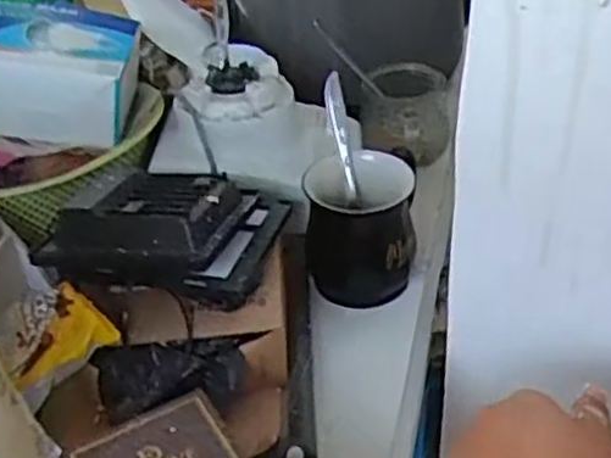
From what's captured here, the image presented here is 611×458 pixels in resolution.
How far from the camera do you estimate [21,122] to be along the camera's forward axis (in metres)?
0.659

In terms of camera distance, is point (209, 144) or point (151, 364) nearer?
point (151, 364)

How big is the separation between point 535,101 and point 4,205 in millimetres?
392

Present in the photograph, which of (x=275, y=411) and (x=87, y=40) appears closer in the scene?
(x=275, y=411)

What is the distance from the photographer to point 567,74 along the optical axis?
1.607ft

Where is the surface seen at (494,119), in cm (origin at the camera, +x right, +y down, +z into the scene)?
(12.0, -6.9, 53.0)

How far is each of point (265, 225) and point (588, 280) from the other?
233 mm

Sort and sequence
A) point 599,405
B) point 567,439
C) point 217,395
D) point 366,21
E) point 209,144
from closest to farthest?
1. point 567,439
2. point 599,405
3. point 217,395
4. point 209,144
5. point 366,21

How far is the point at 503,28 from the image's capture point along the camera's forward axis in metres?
0.479

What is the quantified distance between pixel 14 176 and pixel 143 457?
0.292 metres

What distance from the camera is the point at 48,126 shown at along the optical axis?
660mm

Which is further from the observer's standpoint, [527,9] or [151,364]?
[151,364]

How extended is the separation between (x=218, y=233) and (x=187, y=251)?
34mm

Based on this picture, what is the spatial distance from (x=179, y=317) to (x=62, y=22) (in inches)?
11.23

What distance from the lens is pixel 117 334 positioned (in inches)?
20.76

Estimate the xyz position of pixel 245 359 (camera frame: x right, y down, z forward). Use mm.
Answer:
(-39, 85, 539)

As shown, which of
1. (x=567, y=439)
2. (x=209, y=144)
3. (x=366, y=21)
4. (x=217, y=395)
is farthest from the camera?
(x=366, y=21)

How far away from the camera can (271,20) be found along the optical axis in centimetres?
82.7

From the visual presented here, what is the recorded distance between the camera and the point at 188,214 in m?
0.544

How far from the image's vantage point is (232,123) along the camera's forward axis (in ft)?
2.195

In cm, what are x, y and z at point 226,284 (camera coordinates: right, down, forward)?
(-5.1, 3.6, 53.8)

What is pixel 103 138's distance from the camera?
0.667 metres

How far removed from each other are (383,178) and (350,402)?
0.171m
